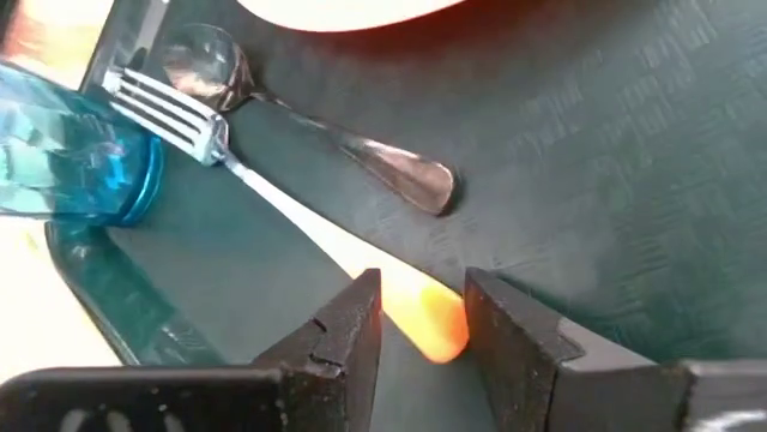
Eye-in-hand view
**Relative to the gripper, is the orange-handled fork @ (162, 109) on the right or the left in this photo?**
left

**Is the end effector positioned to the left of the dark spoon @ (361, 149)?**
no

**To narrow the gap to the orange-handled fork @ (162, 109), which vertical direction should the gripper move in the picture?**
up

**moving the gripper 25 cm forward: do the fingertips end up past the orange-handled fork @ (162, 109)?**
yes

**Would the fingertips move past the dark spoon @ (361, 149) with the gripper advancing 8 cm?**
yes

